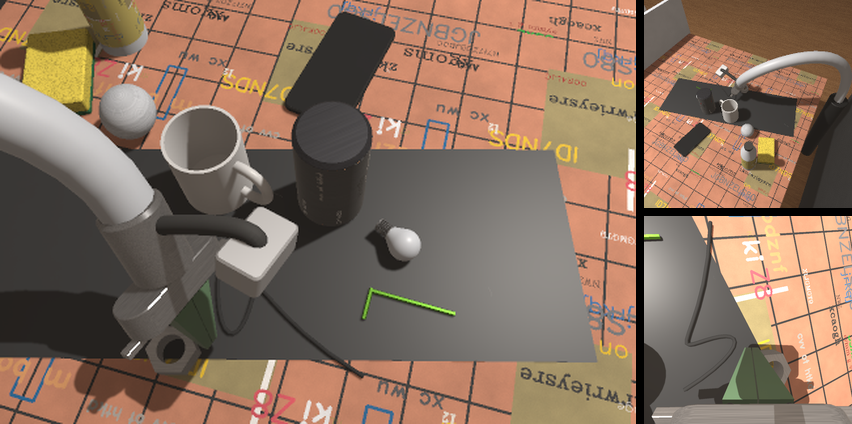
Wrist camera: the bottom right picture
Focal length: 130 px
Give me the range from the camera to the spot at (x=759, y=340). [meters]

0.155 meters

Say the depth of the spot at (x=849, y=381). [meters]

0.212 meters

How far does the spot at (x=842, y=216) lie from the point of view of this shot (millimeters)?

202 millimeters

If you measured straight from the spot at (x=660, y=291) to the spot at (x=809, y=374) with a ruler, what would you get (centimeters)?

20.5 centimeters

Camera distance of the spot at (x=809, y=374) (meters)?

0.182 meters

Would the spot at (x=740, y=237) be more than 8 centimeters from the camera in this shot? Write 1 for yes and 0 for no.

1

